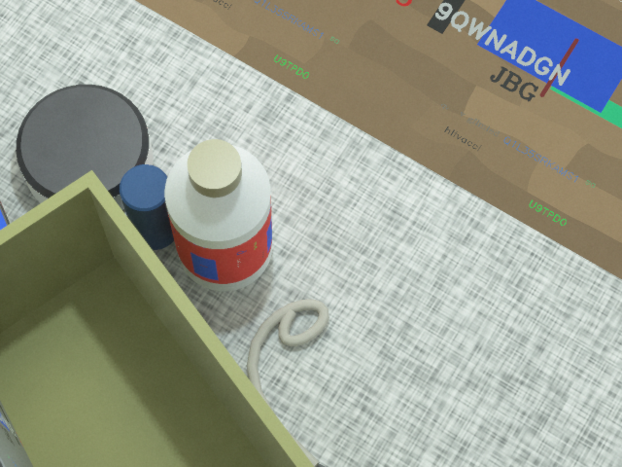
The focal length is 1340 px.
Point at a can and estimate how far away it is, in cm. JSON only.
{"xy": [81, 140], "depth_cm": 85.0}
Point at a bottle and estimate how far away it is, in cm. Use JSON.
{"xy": [221, 215], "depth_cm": 75.6}
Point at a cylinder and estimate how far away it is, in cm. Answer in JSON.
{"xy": [147, 204], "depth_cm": 79.7}
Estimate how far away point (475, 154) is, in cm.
169.8
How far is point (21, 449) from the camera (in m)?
0.795
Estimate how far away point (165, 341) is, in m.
0.838
